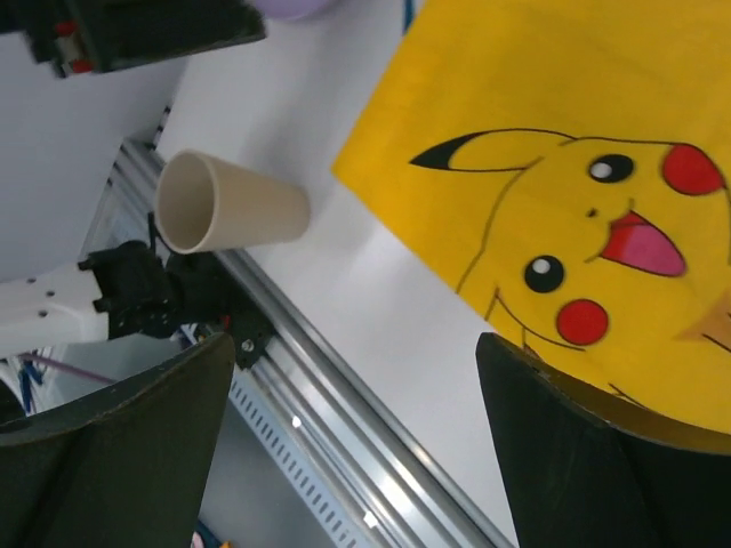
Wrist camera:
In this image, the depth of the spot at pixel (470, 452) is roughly 38 cm.
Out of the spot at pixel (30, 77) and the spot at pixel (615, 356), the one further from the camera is the spot at pixel (30, 77).
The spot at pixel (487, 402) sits 14 cm from the camera.
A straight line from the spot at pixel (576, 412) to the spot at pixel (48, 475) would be 9 cm long.
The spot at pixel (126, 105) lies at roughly 63 cm from the camera.
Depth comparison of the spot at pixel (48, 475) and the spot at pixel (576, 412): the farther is the spot at pixel (576, 412).
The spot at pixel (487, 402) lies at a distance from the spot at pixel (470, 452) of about 26 cm.
